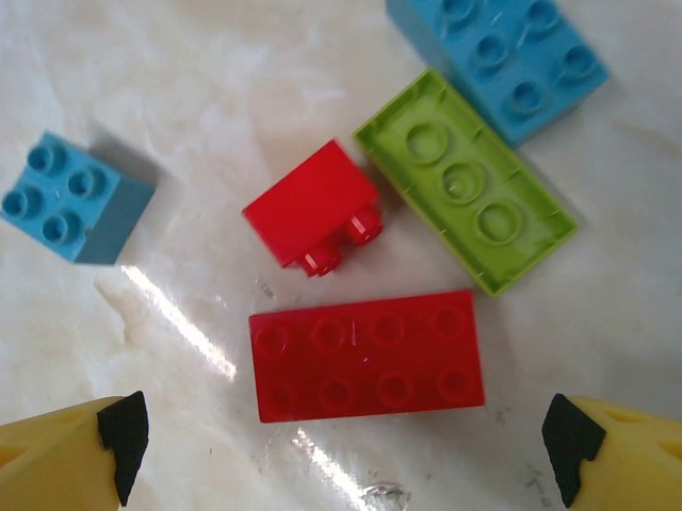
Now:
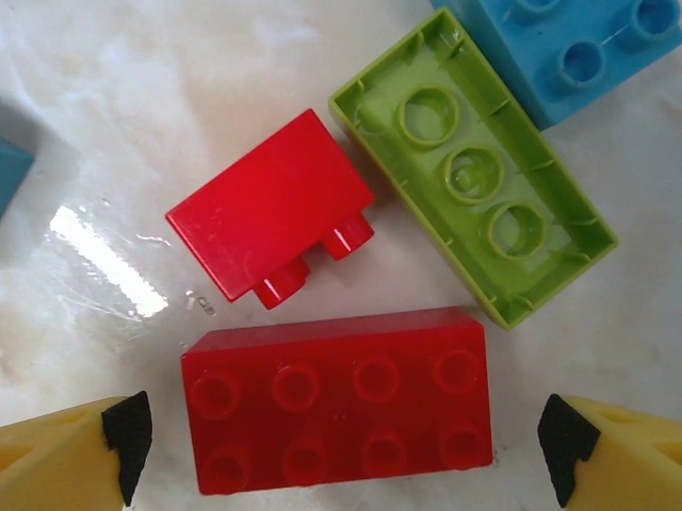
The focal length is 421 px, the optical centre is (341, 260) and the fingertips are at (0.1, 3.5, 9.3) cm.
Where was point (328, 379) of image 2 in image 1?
[352, 331]
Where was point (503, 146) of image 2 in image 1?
[486, 161]
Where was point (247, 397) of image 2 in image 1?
[294, 344]
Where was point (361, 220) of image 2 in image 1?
[372, 212]
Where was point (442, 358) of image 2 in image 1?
[436, 312]
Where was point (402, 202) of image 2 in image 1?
[408, 205]
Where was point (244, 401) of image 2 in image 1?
[292, 347]
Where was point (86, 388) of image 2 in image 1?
[181, 351]
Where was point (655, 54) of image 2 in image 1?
[589, 87]
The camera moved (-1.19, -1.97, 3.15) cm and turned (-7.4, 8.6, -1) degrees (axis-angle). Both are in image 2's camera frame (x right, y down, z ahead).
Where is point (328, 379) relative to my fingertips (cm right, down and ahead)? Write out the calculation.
In image 1: (352, 331)
Lens distortion: small
Without the rotation = (352, 331) rotated by (7.4, -8.6, 1) degrees = (288, 276)
Disparity in y = 276 - 379 = -103 px
Pixels from centre = 276 - 260 = 16 px
Depth = (focal length × move down - pixels from centre × move ahead) / disparity = (421 × (-1.97) - 16 × 3.15) / (-103) = (-829.37 - 50.4) / (-103) = -879.77 / (-103) = 8.5 cm
Right of the camera = (x - centre x) × depth / focal length = (328 - 341) × 8.5 / 421 = -0.3 cm
Down from the camera = (y - centre y) × depth / focal length = (379 - 260) × 8.5 / 421 = 2.4 cm
From the fingertips = (right, down, depth) - fingertips = (-0.3, 2.4, 8.5) - (0.1, 3.5, 9.3) = (-0.4, -1.1, -0.8) cm
If I closed now, would that point be between the fingertips? maybe
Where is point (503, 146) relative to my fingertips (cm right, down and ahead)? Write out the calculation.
In image 1: (486, 161)
Lens distortion: small
Without the rotation = (486, 161) rotated by (7.4, -8.6, 1) degrees = (425, 109)
Disparity in x = 425 - 503 = -78 px
Pixels from centre = 425 - 341 = 84 px
Depth = (focal length × move right - pixels from centre × move ahead) / disparity = (421 × (-1.19) - 84 × 3.15) / (-78) = (-500.99 - 264.6) / (-78) = -765.59 / (-78) = 9.8 cm
Right of the camera = (x - centre x) × depth / focal length = (503 - 341) × 9.8 / 421 = 3.8 cm
Down from the camera = (y - centre y) × depth / focal length = (146 - 260) × 9.8 / 421 = -2.7 cm
From the fingertips = (right, down, depth) - fingertips = (3.8, -2.7, 9.8) - (0.1, 3.5, 9.3) = (3.7, -6.2, 0.5) cm
If I closed now, would that point be between the fingertips? no
